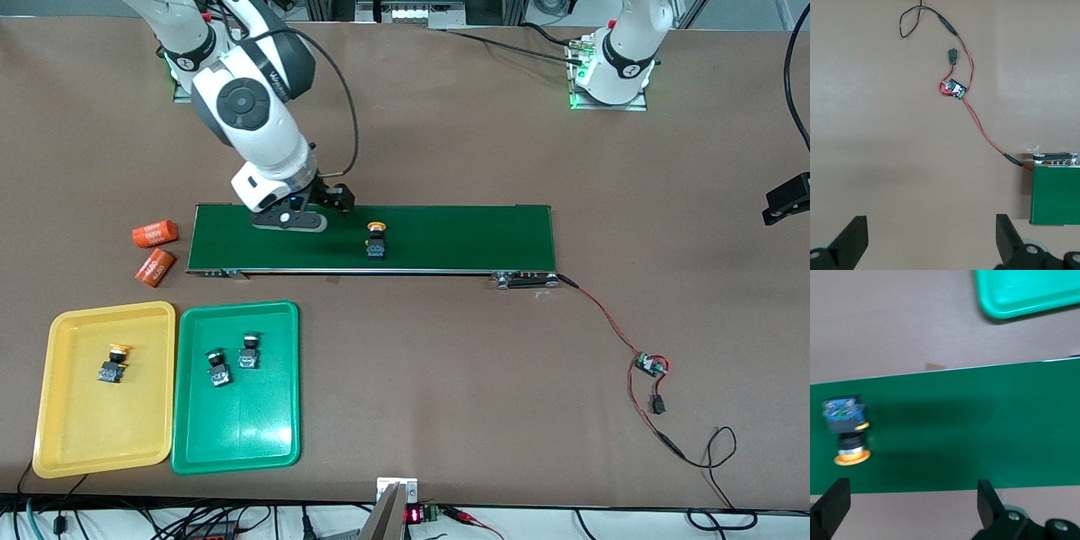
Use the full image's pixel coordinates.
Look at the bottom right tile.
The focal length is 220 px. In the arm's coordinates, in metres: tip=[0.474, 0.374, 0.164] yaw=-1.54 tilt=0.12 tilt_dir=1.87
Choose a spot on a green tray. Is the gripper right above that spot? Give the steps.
Green tray: pixel (1040, 292)
Spot straight below the gripper: (929, 443)
Error right in the picture ≈ 0.143 m
Error up in the picture ≈ 0.186 m
Picture right, in the arm's axes = (cos(yaw), sin(yaw)) = (cos(-1.54), sin(-1.54)) = (0.031, -1.000)
Picture up, in the arm's axes = (-sin(yaw), cos(yaw)) = (1.000, 0.031)
Move = error right × picture right + error up × picture up = 0.143 × (0.031, -1.000) + 0.186 × (1.000, 0.031) = (0.190, -0.137) m
New position = tip + move = (0.474, 0.374) + (0.190, -0.137) = (0.664, 0.237) m
Length of the move = √(0.190² + (-0.137)²) = 0.234 m
Lined up (within 0.02 m)? 0.234 ≥ 0.02, so no
